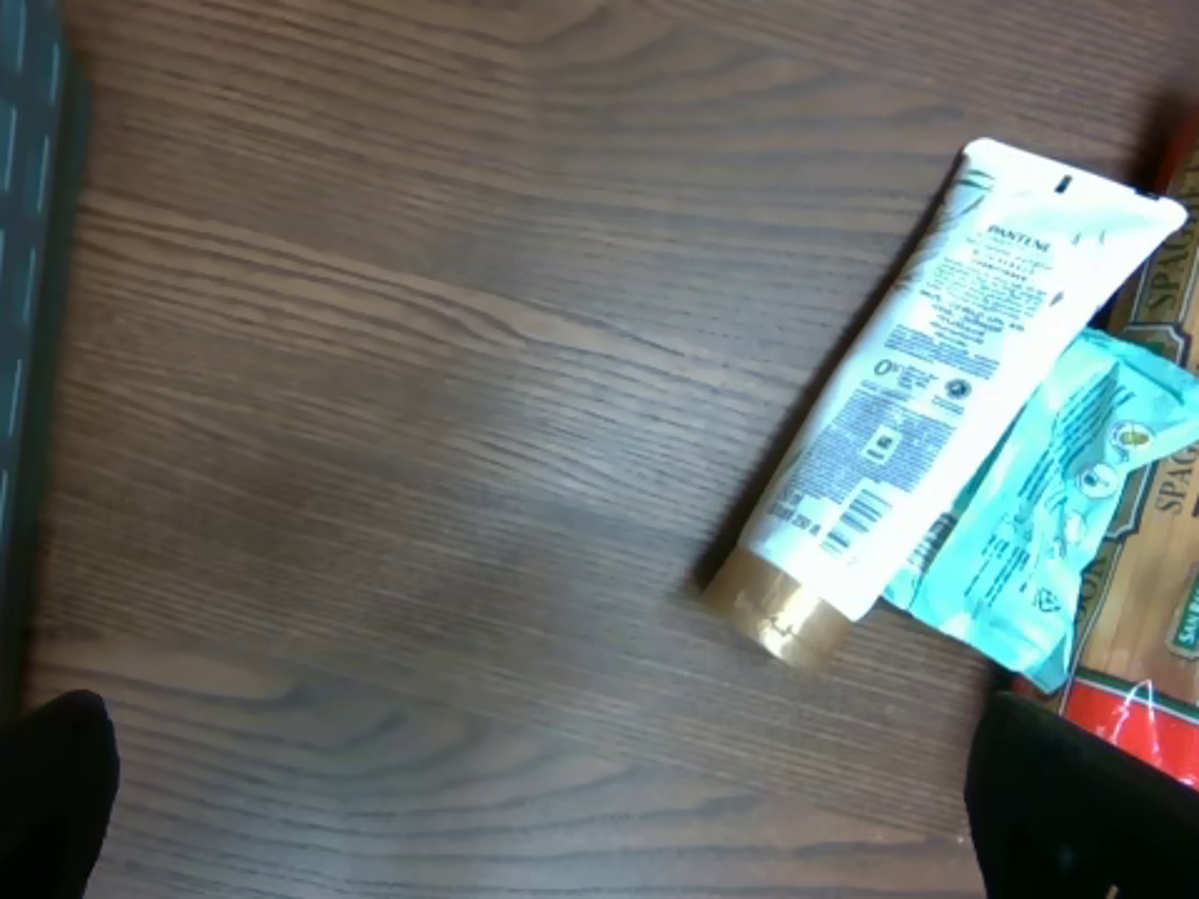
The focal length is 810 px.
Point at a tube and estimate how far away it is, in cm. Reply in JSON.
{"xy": [1042, 235], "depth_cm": 28.7}
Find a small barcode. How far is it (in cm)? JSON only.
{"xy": [865, 508], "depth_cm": 27.2}
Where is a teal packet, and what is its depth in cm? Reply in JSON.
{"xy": [1120, 408], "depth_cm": 27.8}
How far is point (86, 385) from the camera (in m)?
0.30
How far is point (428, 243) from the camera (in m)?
0.31
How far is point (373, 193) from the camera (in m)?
0.31
